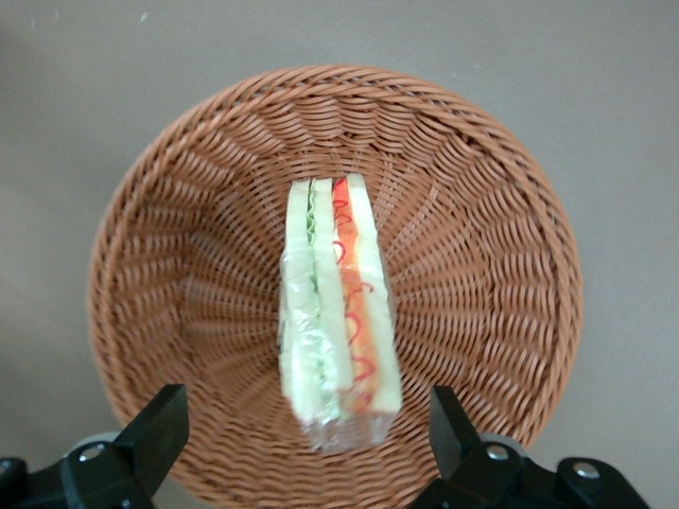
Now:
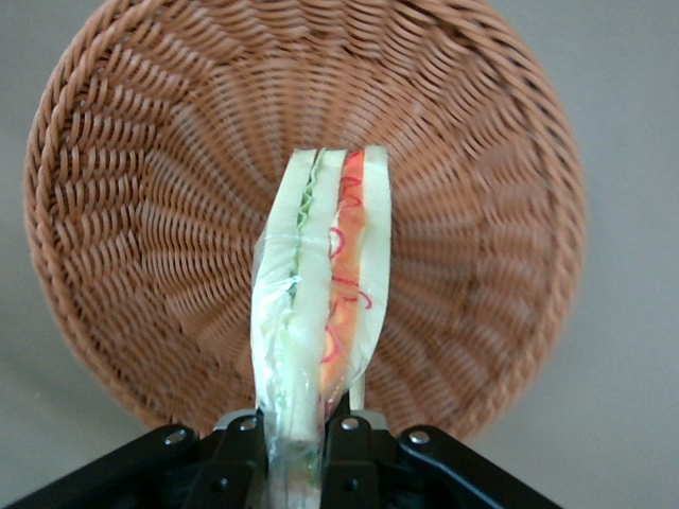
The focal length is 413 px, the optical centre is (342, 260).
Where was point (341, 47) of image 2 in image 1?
[368, 144]
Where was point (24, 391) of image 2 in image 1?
hidden
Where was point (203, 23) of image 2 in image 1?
[256, 130]
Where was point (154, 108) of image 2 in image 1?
[203, 197]
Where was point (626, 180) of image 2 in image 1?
[600, 244]
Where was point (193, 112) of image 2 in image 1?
[237, 199]
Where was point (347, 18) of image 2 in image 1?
[377, 124]
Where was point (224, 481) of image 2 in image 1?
on the gripper
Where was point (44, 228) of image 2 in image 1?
[107, 311]
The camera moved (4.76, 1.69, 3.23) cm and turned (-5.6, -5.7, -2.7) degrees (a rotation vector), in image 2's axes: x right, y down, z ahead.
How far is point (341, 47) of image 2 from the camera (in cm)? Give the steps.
In image 1: (368, 144)
Lens distortion: small
With the camera's turn undone = (368, 144) rotated by (5.6, 5.7, 2.7) degrees = (418, 100)
Parallax in x = 418 − 341 = 77 px
Pixels from centre = 418 − 342 = 76 px
Depth = (focal length × move right − pixels from centre × move ahead) / parallax = (413 × 4.76 − 76 × 3.23) / 77 = (1965.88 − 245.48) / 77 = 1720.4 / 77 = 22.3 cm
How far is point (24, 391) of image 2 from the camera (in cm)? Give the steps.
In image 1: hidden, so can't triangulate
Estimated depth ≈ 32.8 cm
